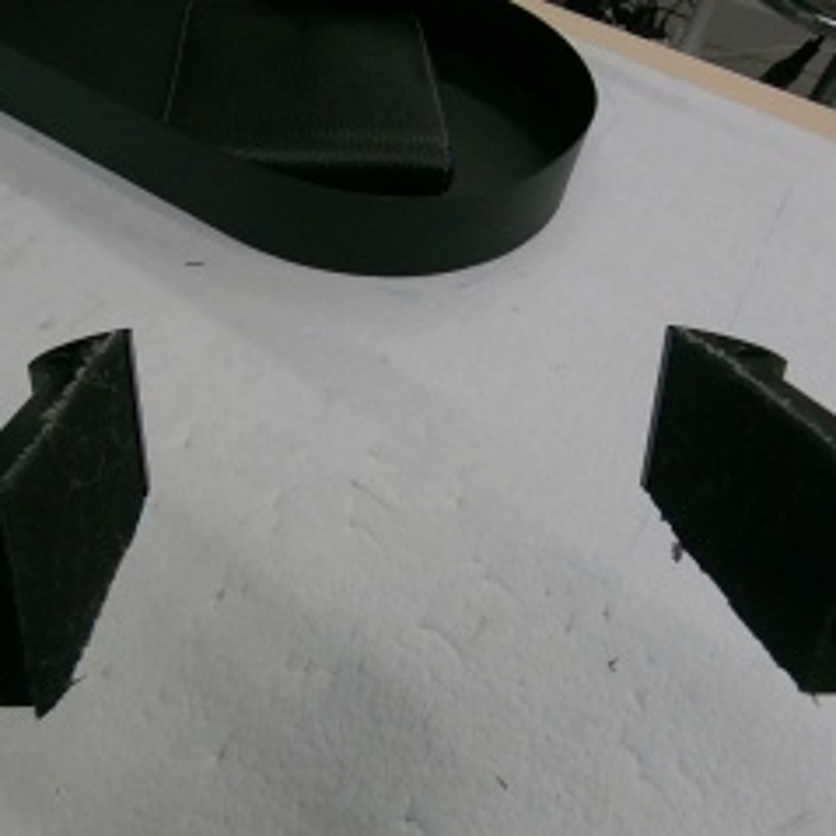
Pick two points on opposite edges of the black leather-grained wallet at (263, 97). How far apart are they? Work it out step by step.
True size: about 9.4 cm
Edges: (169, 97), (438, 97)
Apparent size = 438 - 169 = 269 px
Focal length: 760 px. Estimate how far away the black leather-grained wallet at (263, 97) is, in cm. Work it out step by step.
Distance = focal length * true size / apparent size = 760 * 9.4 / 269 = 26.6 cm
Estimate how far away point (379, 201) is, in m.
0.214
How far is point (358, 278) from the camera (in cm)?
23.4
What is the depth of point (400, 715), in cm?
15.4
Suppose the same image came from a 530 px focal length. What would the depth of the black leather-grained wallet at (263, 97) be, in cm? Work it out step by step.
Distance = focal length * true size / apparent size = 530 * 9.4 / 269 = 18.5 cm
